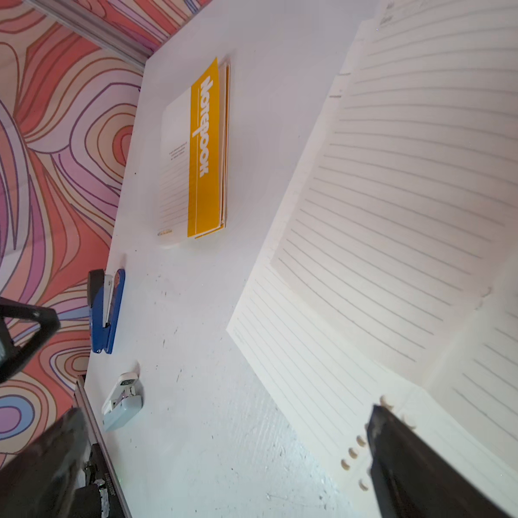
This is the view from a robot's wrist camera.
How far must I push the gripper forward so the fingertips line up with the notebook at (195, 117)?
About 36.3 centimeters along the axis.
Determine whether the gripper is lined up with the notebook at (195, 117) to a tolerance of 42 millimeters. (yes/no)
no
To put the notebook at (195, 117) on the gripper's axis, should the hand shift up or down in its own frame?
Move up.
